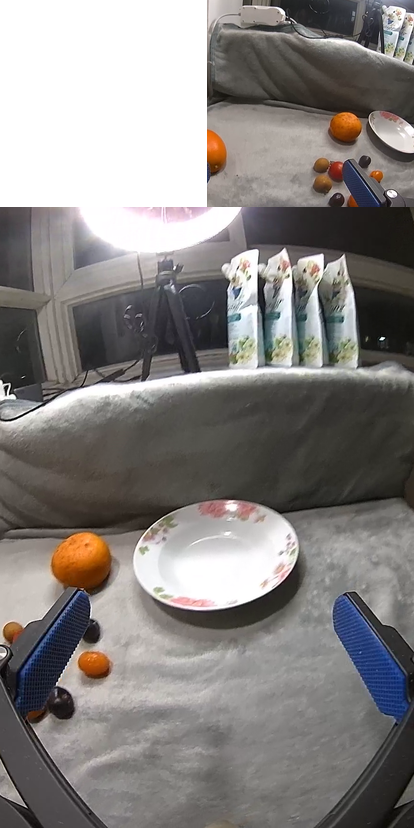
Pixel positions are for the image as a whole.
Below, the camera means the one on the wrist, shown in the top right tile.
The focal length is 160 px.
### Estimate depth: the spot at pixel <328, 15>.
A. 1041 mm
B. 4241 mm
C. 1663 mm
D. 2655 mm
A

### How far away does the red tomato located at <335, 170> sit from the point where this was shot?
A. 500 mm
B. 2000 mm
C. 1000 mm
D. 250 mm
D

### Give me the depth of the spot at pixel <267, 155>.
A. 164 mm
B. 270 mm
B

### which is deeper the big orange located at <207, 149> or the spot at pixel <295, 31>
A. the big orange located at <207, 149>
B. the spot at pixel <295, 31>
B

### So how far is the big orange located at <207, 149> from the spot at pixel <267, 155>?
A. 218 mm
B. 111 mm
B

